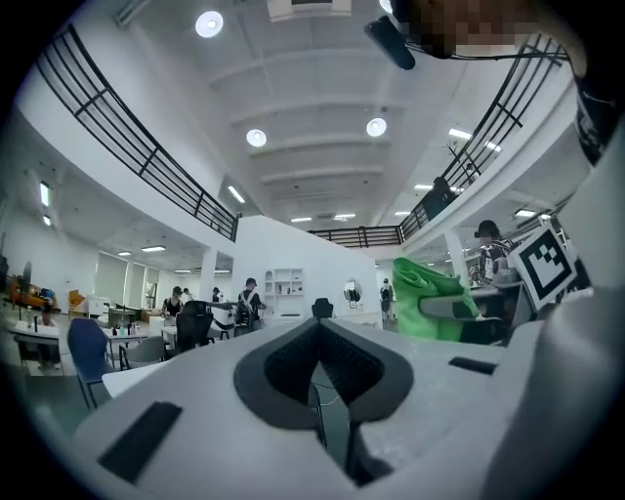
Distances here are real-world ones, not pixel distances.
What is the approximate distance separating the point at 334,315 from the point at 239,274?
258.9 cm

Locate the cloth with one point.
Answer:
[412,318]

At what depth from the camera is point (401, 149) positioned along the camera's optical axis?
416.5 centimetres

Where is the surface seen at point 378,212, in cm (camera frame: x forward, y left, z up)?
(734.4, -338.5, 183.3)

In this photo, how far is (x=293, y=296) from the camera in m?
3.314

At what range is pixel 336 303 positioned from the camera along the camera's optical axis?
10.657 ft

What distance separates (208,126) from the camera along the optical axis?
2542 mm

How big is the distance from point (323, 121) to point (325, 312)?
17.377ft

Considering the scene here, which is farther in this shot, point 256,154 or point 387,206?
point 387,206

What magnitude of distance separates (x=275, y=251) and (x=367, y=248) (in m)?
3.220

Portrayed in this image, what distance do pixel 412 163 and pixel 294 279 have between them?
5485 millimetres

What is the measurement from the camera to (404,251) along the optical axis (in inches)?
190.27

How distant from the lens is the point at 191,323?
1185mm

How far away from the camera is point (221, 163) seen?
3393 millimetres

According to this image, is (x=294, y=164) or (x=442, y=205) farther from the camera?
(x=294, y=164)

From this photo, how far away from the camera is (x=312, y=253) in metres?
3.653

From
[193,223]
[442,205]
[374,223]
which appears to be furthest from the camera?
[374,223]

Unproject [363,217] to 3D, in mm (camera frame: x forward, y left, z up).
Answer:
(8429, -2927, 1767)
